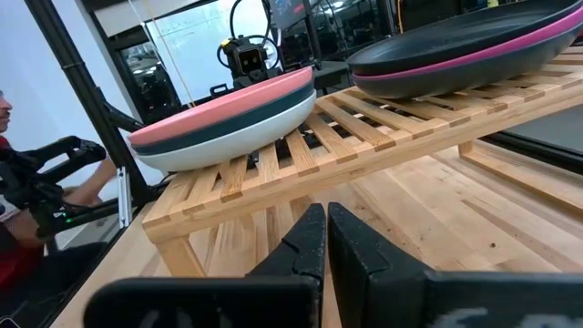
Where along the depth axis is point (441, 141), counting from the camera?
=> 204mm
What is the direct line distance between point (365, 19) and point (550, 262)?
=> 3589mm
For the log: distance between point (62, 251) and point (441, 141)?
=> 770mm
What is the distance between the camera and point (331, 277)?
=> 335mm
